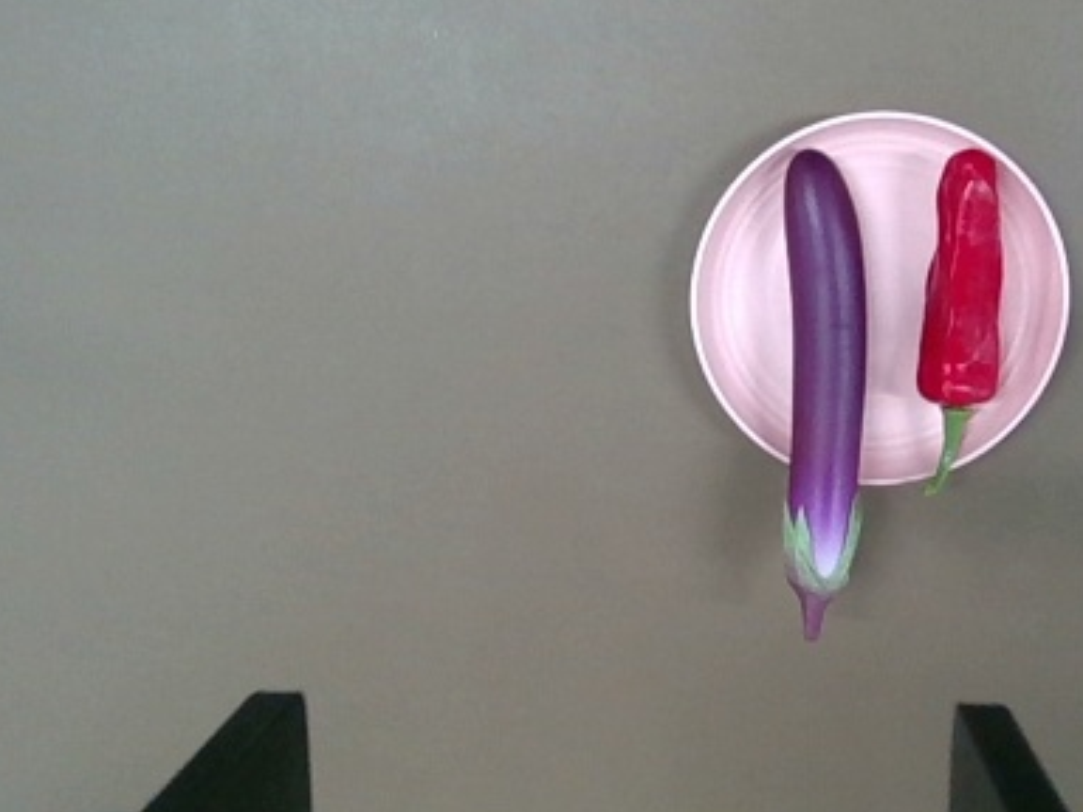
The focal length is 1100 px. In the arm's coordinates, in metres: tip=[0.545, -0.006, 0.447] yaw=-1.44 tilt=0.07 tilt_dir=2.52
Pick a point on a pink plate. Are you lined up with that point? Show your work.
Pink plate: at (748, 300)
Spot straight below the gripper: (718, 359)
Error right in the image ≈ 0.016 m
Error up in the image ≈ 0.031 m
Image right, in the arm's axes = (cos(yaw), sin(yaw)) = (cos(-1.44), sin(-1.44)) = (0.130, -0.991)
Image up, in the arm's axes = (-sin(yaw), cos(yaw)) = (0.991, 0.130)
Move = error right * image right + error up * image up = 0.016 * (0.130, -0.991) + 0.031 * (0.991, 0.130) = (0.033, -0.012) m
Goal = tip + move = (0.545, -0.006) + (0.033, -0.012) = (0.578, -0.018) m
Length of the move = sqrt(0.033^2 + (-0.012)^2) = 0.035 m
Lined up (within 0.02 m)? 0.035 >= 0.02, so no
